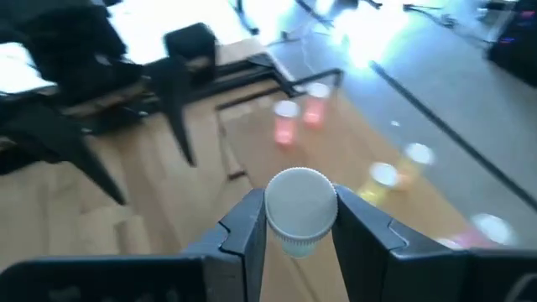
<question>How wide does the pale green bottle seen at [299, 209] measure? [centimeters] Tell me briefly.</question>
<answer>About 2.6 cm across.</answer>
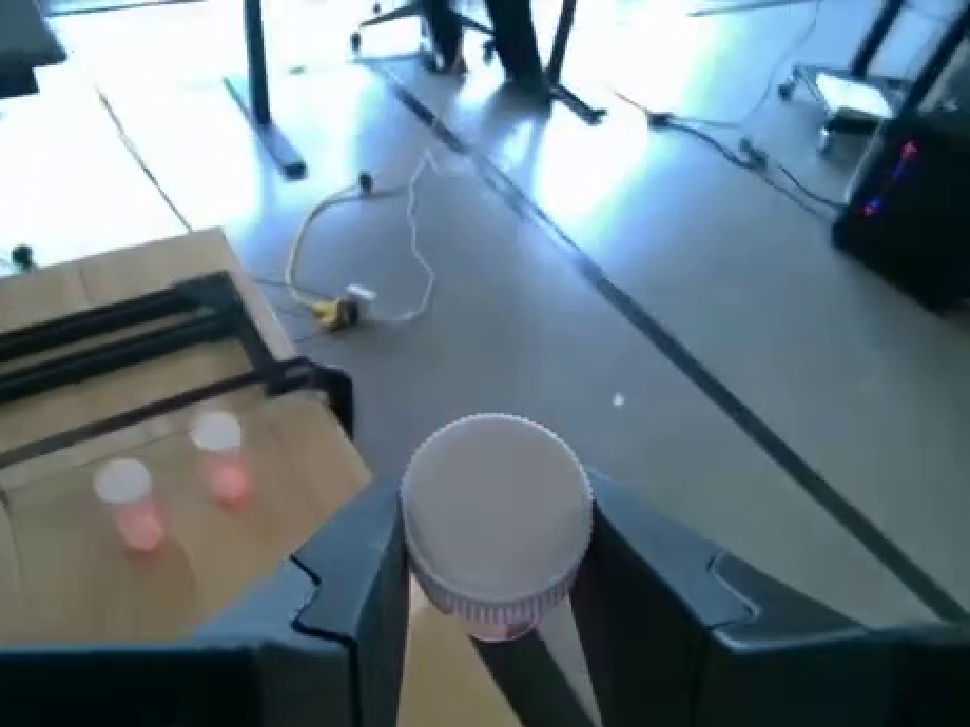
<question>How wide does the white cap seen at [498, 513] measure? [centimeters] Tell me briefly.</question>
<answer>About 2.7 cm across.</answer>
